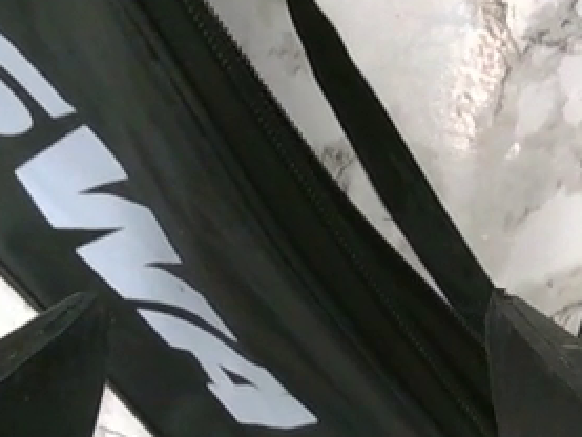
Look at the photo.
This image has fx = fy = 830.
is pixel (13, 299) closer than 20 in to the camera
yes
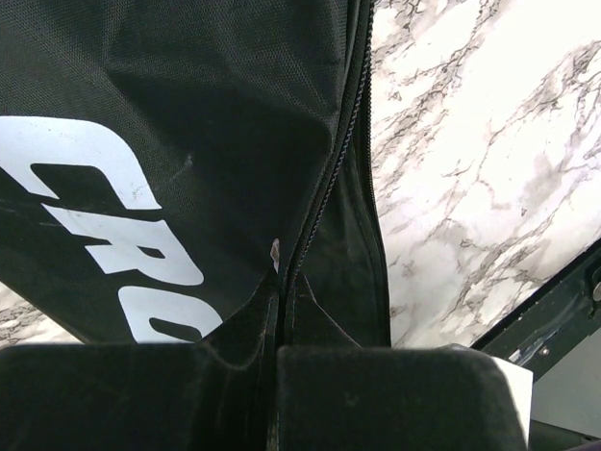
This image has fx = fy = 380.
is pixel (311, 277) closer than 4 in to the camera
no
